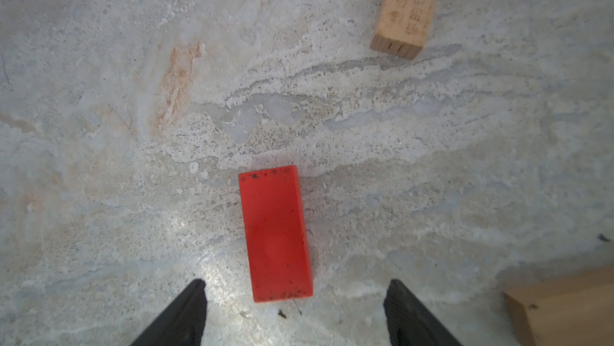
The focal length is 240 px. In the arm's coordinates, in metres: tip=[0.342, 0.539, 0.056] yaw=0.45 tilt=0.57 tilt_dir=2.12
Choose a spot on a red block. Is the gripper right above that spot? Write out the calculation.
Red block: at (274, 232)
Going straight down, the gripper lands at: (302, 271)
Gap right in the image ~ -0.014 m
Gap up in the image ~ 0.018 m
Image right, in the arm's axes = (cos(yaw), sin(yaw)) = (cos(0.45), sin(0.45)) = (0.900, 0.435)
Image up, in the arm's axes = (-sin(yaw), cos(yaw)) = (-0.435, 0.900)
Move = gap right * image right + gap up * image up = -0.014 * (0.900, 0.435) + 0.018 * (-0.435, 0.900) = (-0.020, 0.010) m
Target = tip + move = (0.342, 0.539) + (-0.020, 0.010) = (0.322, 0.549) m
Length of the move = sqrt((-0.020)**2 + 0.010**2) = 0.022 m
Lined up (within 0.02 m)? 0.022 >= 0.02, so no
